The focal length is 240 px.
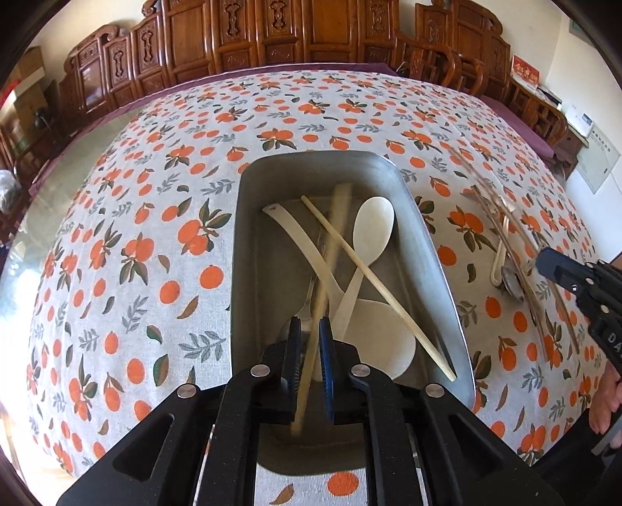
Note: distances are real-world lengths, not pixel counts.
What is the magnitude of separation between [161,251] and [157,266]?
1.6 centimetres

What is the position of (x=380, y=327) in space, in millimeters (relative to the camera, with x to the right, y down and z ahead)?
(44, 39, 144)

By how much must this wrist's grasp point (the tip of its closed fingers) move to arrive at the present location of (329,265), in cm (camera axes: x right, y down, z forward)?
(1.5, -3.4, 5.6)

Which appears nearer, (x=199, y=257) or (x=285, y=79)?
(x=199, y=257)

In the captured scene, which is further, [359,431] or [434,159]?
[434,159]

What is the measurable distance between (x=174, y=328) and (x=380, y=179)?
21.0 centimetres

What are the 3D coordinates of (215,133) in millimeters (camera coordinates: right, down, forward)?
(-142, -194, 296)

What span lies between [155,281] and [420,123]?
42.9 centimetres

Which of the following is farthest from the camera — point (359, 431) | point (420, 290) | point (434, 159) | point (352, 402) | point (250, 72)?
point (250, 72)

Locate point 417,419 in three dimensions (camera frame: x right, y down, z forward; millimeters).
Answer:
(36, 52, 62)

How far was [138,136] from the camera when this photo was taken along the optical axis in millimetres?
327

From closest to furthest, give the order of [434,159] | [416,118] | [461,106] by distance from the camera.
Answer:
[434,159] → [416,118] → [461,106]

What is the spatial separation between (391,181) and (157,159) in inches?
12.60

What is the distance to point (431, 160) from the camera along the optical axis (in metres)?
0.267

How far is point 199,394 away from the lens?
0.065 m

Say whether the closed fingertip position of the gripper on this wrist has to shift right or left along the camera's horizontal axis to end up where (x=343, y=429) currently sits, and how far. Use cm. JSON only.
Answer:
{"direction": "right", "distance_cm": 2.2}

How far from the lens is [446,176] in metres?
0.251

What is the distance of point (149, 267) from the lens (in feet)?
0.615

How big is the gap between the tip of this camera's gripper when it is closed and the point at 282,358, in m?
0.043

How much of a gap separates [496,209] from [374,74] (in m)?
0.491

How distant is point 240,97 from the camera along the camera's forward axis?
1.204 ft

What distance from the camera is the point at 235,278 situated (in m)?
0.127

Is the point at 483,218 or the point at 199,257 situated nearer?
the point at 199,257

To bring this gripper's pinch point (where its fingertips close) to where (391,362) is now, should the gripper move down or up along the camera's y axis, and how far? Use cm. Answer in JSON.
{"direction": "down", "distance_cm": 2.4}

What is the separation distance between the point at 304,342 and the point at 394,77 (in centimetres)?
67.5

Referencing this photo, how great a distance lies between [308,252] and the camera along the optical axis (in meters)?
0.166

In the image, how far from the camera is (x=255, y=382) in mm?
71
